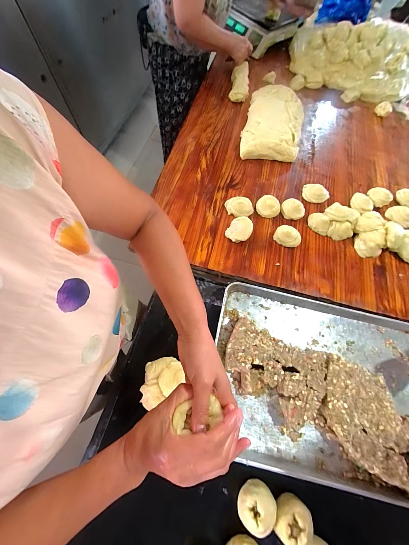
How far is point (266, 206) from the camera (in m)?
0.70
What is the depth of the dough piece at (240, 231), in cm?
65.0
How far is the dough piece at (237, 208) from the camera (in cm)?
70.3
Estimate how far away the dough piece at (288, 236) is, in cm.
65.9
